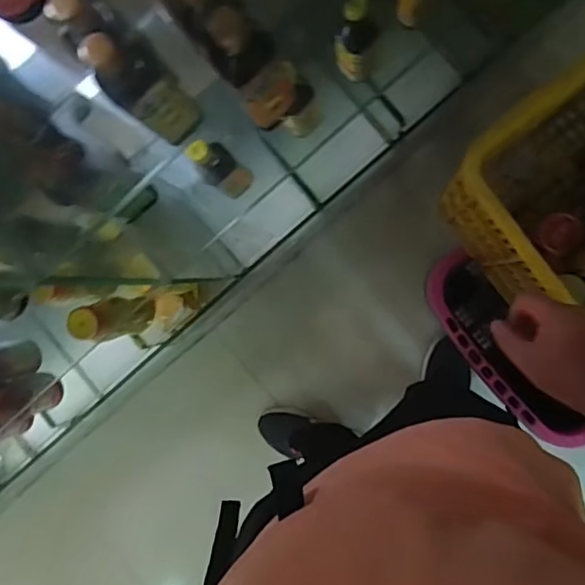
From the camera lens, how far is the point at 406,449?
553 mm

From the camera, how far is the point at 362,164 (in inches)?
46.04

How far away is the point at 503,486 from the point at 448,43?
34.56 inches

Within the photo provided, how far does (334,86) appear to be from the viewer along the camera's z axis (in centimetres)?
111.5

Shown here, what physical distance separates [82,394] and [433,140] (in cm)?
95.1

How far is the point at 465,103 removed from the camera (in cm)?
122.0

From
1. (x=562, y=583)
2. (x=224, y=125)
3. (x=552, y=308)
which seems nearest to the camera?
(x=562, y=583)

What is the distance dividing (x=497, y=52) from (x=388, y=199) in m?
0.403

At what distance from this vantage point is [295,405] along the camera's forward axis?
55.92 inches

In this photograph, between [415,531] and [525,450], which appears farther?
[525,450]

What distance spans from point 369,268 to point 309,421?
1.322ft

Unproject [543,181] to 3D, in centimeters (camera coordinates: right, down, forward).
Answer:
(39.0, -17.2, 90.3)

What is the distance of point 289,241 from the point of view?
119.2 cm

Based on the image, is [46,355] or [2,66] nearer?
[2,66]

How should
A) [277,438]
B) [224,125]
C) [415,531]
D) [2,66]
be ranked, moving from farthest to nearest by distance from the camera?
1. [277,438]
2. [224,125]
3. [2,66]
4. [415,531]

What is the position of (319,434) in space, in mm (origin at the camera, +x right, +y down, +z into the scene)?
(64, 339, 1396)

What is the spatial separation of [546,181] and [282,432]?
0.829 m

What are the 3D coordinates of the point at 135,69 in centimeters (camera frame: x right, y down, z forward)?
(-15.7, -22.2, 58.9)

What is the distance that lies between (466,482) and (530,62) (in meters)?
0.963

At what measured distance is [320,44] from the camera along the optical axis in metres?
1.088

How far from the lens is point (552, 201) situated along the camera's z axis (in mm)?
901

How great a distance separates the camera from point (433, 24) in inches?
41.54

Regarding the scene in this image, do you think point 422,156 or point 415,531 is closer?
point 415,531
